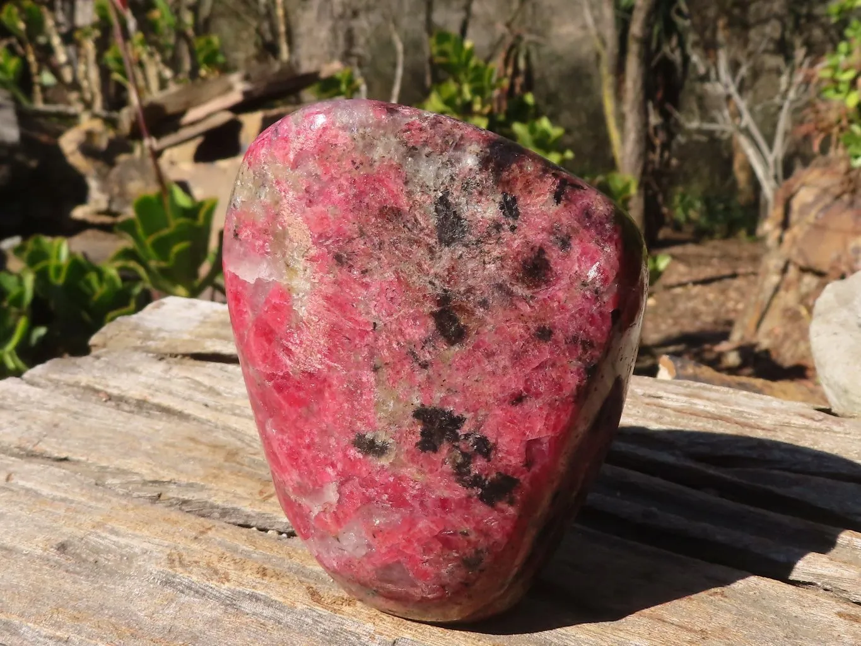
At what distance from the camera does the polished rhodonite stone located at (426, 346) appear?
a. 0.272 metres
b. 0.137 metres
a
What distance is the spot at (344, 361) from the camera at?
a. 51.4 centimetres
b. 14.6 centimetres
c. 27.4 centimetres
c
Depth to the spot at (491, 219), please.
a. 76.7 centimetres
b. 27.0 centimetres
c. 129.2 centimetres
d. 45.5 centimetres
b
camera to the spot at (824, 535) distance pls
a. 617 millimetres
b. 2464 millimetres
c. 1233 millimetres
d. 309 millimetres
d
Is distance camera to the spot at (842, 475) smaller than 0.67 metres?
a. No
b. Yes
b
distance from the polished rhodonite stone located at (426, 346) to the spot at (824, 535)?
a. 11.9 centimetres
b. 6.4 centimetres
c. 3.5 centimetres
a
